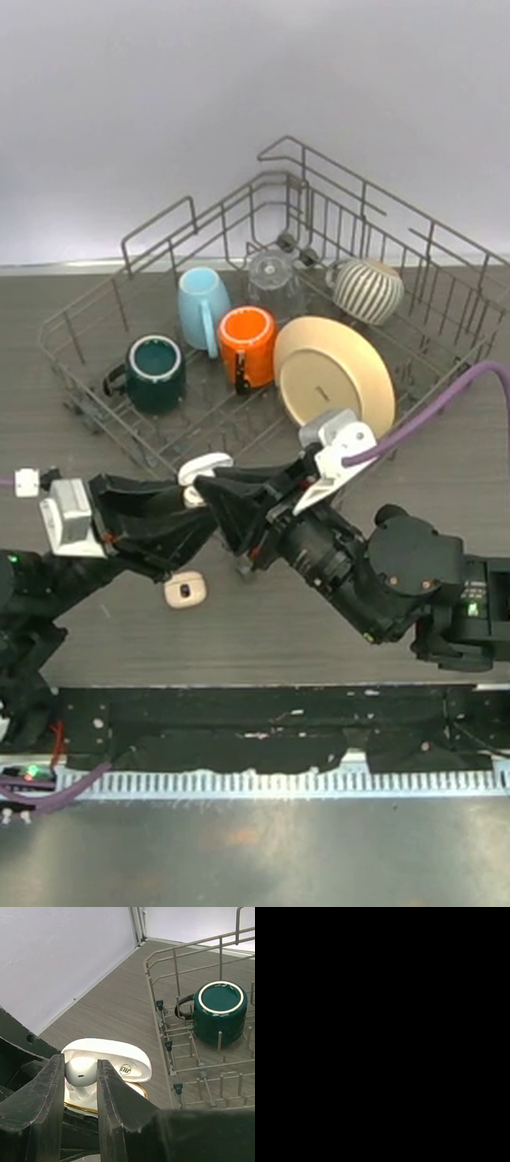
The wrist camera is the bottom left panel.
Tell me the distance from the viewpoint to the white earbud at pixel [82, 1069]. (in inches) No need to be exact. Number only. 6
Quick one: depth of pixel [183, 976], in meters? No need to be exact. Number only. 0.75
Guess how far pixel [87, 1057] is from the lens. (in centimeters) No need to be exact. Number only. 16
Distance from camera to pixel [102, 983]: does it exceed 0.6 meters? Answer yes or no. yes
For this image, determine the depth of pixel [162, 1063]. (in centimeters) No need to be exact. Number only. 58
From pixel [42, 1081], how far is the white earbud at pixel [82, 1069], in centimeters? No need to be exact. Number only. 5
